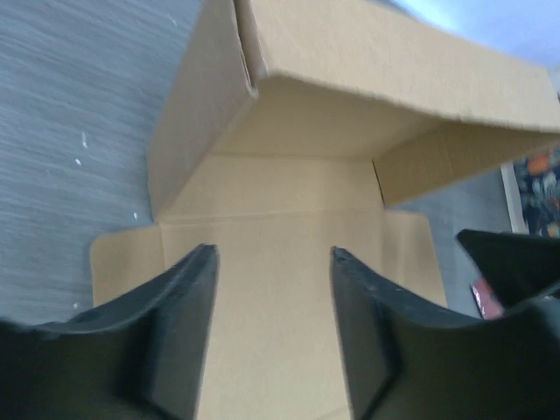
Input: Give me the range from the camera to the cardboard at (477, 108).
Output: 18.3 cm.
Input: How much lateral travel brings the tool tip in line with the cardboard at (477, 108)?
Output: Right 11.0 cm.
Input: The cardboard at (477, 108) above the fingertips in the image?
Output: Yes.
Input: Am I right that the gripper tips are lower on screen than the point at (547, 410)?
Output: No.
